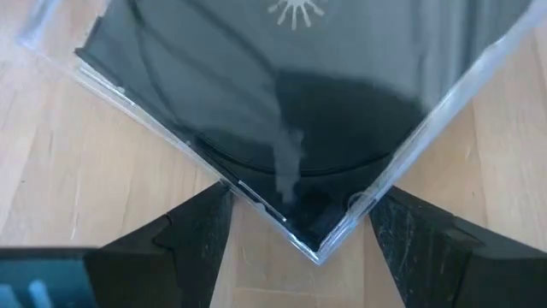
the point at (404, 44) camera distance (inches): 4
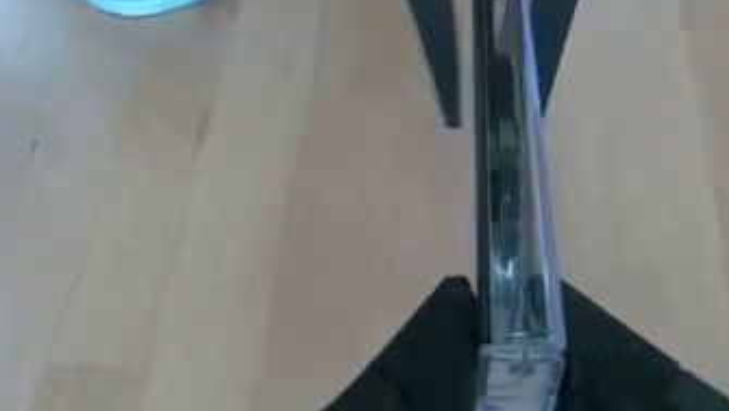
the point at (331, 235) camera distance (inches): 12
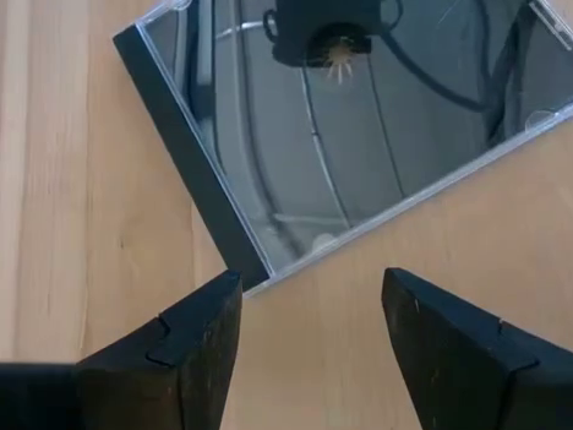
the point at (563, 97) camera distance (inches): 6
